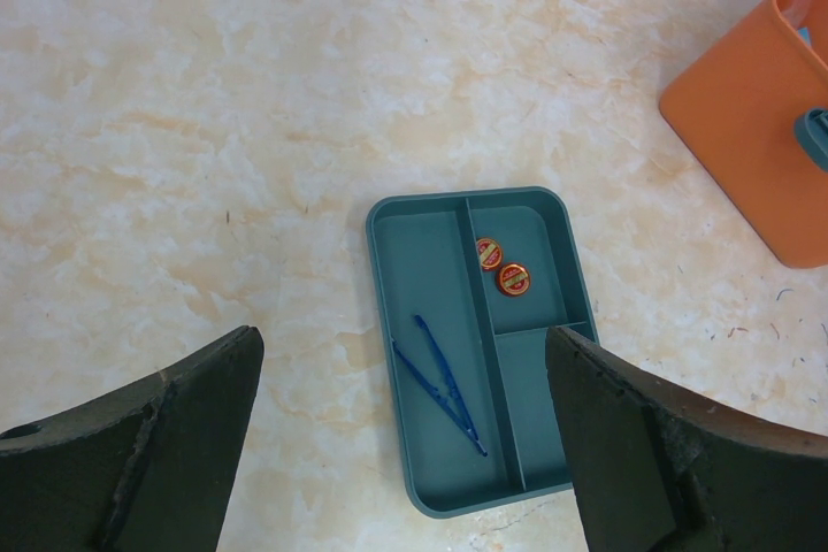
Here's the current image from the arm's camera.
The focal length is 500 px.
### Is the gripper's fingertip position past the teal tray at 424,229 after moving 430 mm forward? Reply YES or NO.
YES.

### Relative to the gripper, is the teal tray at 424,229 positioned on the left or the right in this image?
right

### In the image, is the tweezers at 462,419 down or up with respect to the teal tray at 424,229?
down

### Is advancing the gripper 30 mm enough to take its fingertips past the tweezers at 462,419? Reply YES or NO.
NO.

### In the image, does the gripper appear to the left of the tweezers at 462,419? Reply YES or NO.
YES.

